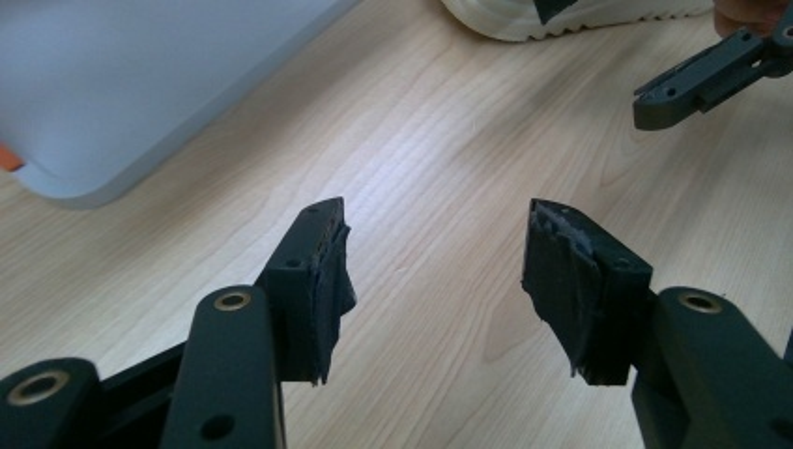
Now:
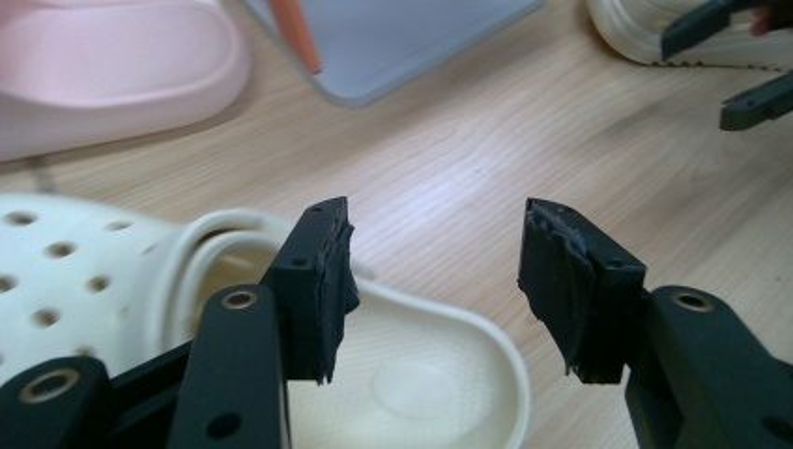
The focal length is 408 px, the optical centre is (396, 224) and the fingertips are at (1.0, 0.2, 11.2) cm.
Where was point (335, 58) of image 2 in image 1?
[53, 139]
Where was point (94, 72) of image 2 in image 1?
out of view
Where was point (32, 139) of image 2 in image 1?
out of view
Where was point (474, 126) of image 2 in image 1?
[294, 186]
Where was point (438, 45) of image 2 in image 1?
[222, 78]
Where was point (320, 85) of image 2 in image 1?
[26, 186]
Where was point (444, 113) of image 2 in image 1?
[247, 177]
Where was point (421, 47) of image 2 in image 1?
[196, 87]
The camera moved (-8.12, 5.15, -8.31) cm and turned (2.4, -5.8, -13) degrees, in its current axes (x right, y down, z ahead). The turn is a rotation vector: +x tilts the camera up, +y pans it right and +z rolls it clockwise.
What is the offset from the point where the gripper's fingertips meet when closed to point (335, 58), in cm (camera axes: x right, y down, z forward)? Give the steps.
Same point in image 1: (53, 139)
Lens distortion: small
Corrected for the turn = (53, 139) rotated by (-2.4, 5.8, 13) degrees = (144, 98)
Disparity in x = 144 - 335 = -191 px
Pixels from centre = 144 - 396 = -252 px
Depth = (focal length * move right - pixels from centre * move ahead) / disparity = (408 * (-8.12) - (-252) * (-8.31)) / (-191) = (-3312.96 - 2094.12) / (-191) = -5407.08 / (-191) = 28.3 cm
Right of the camera = (x - centre x) * depth / focal length = (335 - 396) * 28.3 / 408 = -4.2 cm
Down from the camera = (y - centre y) * depth / focal length = (58 - 224) * 28.3 / 408 = -11.5 cm
Offset = (right, down, depth) - fingertips = (-4.2, -11.5, 28.3) - (1.0, 0.2, 11.2) = (-5.2, -11.7, 17.1) cm
Between the fingers? no
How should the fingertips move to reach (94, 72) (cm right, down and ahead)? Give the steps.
Same point in image 1: out of view, so can't triangulate
Estimated depth ~ 25.6 cm
Right of the camera ~ -19.2 cm
Down from the camera ~ -9.7 cm
Offset = (right, down, depth) - fingertips = (-19.2, -9.7, 25.6) - (1.0, 0.2, 11.2) = (-20.2, -9.9, 14.4) cm
Between the fingers? no
